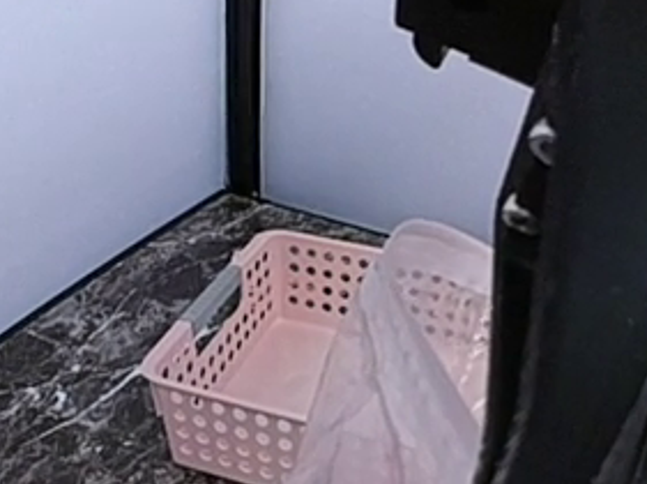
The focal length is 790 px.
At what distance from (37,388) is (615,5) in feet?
1.98

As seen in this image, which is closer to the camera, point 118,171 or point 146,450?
point 146,450

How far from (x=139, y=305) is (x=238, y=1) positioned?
14.57 inches

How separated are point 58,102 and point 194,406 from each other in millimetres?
351

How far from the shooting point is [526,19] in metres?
0.10

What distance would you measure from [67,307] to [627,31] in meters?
0.69

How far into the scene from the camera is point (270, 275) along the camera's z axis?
650 mm

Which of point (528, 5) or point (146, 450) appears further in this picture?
point (146, 450)

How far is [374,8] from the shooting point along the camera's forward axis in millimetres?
813

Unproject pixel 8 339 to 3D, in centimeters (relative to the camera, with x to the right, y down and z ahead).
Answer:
(-28.3, 8.1, 66.6)

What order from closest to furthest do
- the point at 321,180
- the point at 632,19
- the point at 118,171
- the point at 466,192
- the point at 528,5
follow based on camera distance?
1. the point at 632,19
2. the point at 528,5
3. the point at 118,171
4. the point at 466,192
5. the point at 321,180

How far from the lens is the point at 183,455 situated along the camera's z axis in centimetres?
51.5

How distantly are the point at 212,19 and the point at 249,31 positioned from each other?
0.05m

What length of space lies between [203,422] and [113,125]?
38.0cm

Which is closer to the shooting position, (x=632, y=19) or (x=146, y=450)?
(x=632, y=19)

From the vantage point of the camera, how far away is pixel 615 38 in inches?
2.53

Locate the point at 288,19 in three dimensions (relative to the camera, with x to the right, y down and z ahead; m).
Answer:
(-0.041, -0.250, 0.871)

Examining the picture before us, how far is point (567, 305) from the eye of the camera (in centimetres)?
6.4

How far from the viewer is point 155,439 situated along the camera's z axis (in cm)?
55.0

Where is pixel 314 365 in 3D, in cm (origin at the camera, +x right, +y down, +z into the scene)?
(-0.8, 9.7, 62.1)

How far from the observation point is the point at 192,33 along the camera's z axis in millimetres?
831

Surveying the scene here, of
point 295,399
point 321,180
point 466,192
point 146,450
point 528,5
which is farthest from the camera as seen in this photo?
point 321,180

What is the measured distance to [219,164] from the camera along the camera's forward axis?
0.93 meters
